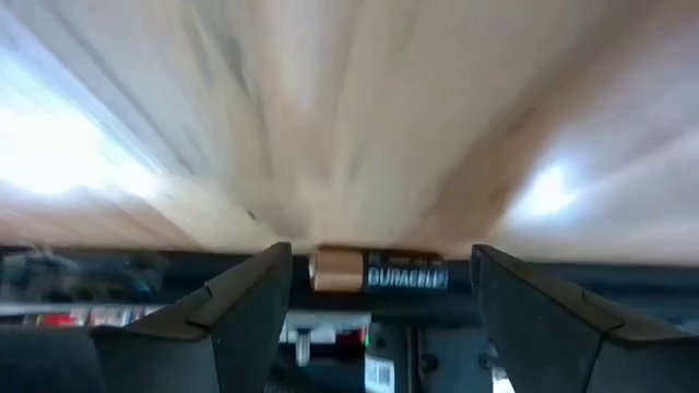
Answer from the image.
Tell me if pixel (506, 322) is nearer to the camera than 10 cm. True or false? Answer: true
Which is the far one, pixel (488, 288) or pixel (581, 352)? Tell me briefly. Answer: Pixel (488, 288) is further away.
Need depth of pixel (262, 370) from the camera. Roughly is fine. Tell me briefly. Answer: 8 cm, roughly.
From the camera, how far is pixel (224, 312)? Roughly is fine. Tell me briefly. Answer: 6 cm from the camera.
